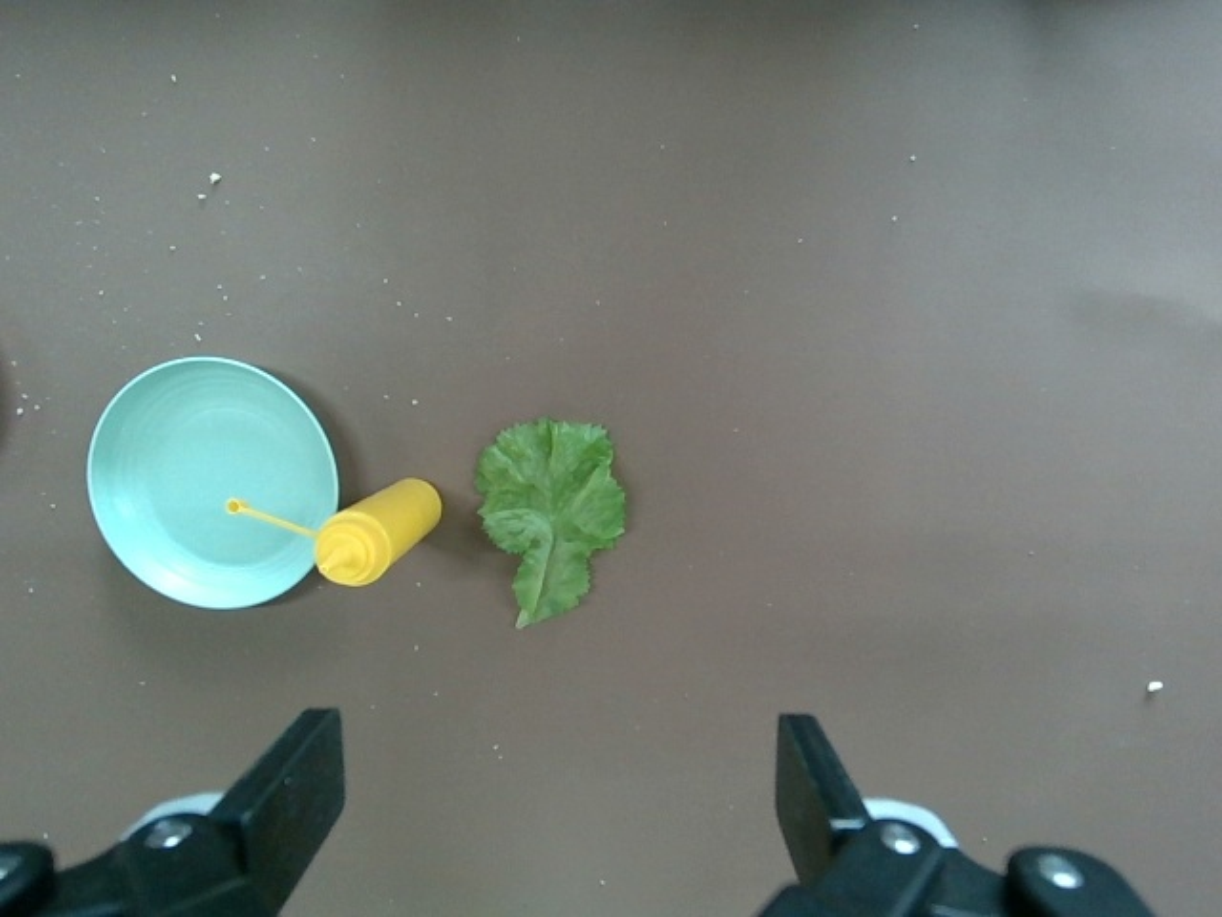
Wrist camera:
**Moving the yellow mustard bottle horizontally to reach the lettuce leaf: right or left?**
right

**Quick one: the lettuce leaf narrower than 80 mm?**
no

